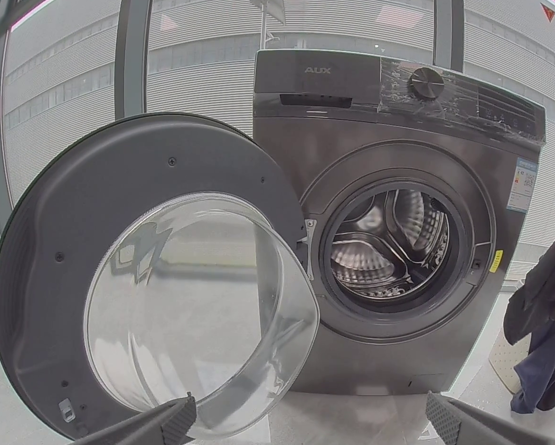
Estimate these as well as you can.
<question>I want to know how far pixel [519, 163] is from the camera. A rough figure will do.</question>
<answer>36 centimeters.</answer>
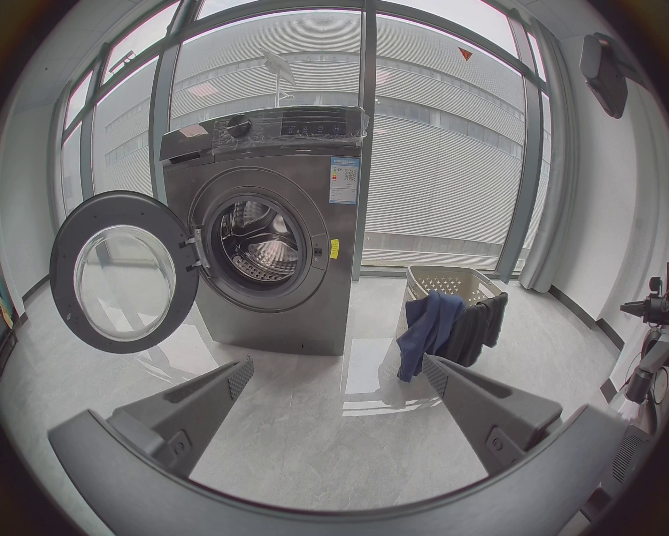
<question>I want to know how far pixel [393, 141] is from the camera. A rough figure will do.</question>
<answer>100 centimeters.</answer>
